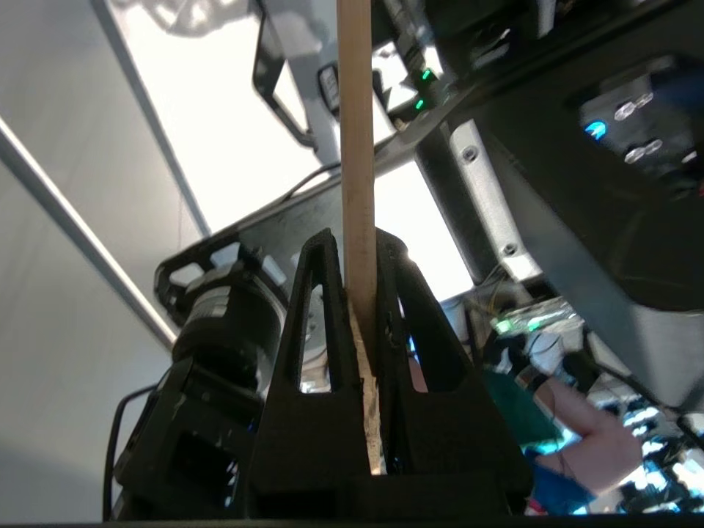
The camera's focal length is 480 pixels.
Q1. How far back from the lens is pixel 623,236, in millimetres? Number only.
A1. 190

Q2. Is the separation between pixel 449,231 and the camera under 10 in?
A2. No

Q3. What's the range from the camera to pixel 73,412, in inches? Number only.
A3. 16

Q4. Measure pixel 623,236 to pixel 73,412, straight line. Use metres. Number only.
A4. 0.45

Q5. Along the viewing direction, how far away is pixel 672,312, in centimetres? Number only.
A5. 16

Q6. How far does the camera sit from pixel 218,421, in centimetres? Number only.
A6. 33

